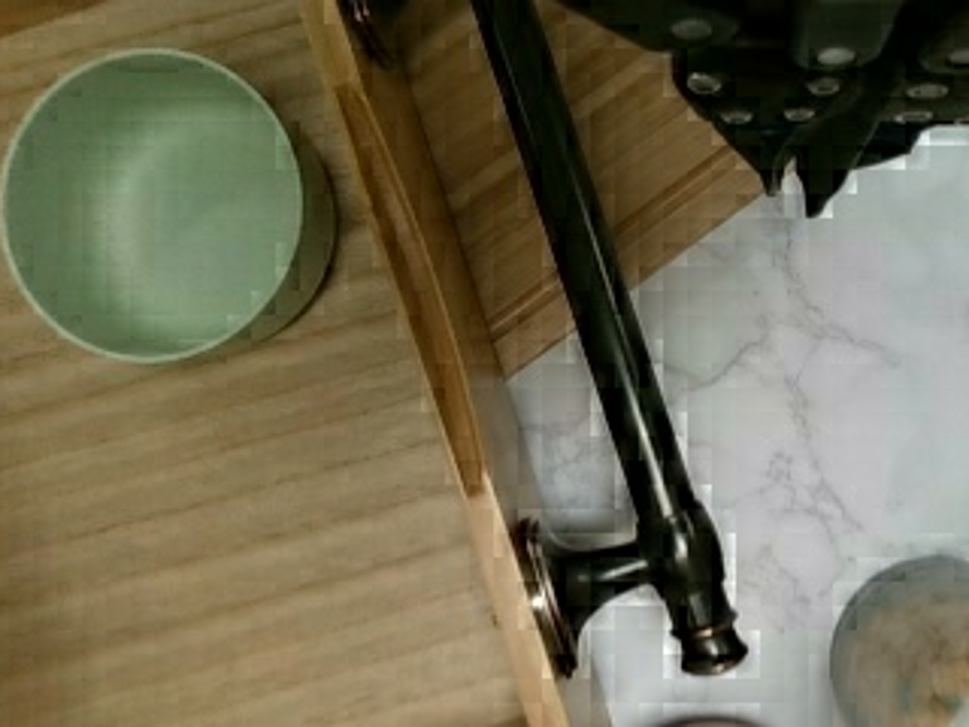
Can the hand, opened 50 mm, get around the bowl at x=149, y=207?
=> no
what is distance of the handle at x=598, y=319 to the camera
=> ~322 mm
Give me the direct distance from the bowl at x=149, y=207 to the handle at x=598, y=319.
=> ~200 mm
